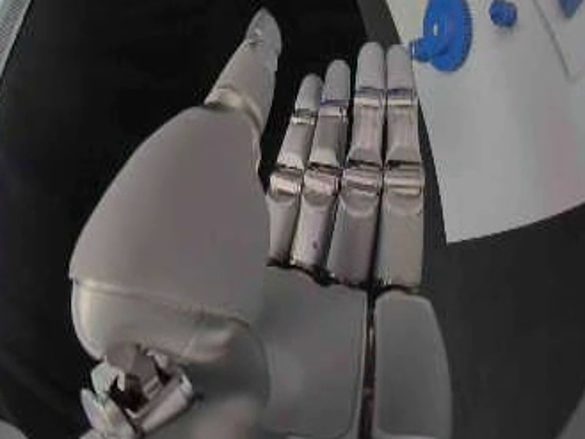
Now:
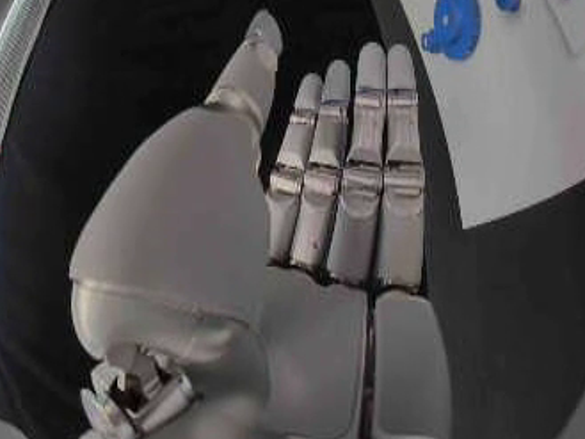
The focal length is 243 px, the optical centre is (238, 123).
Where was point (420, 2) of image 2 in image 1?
[409, 9]
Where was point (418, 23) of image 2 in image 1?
[406, 31]
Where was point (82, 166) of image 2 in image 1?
[64, 164]
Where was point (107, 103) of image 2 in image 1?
[89, 100]
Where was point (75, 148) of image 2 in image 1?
[57, 145]
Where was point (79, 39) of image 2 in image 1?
[62, 34]
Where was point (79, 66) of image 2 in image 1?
[61, 61]
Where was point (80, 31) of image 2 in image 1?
[64, 25]
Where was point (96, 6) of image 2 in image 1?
out of view
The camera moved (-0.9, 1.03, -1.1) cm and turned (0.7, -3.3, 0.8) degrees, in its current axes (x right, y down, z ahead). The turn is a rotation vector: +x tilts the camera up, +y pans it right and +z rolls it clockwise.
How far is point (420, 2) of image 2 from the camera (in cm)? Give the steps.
Match in image 1: (409, 9)
Lens distortion: too large to triangulate
Depth by eye ≈ 23.6 cm
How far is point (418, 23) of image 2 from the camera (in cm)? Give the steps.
Match in image 1: (406, 31)
Lens distortion: too large to triangulate
Depth by eye ≈ 25.0 cm
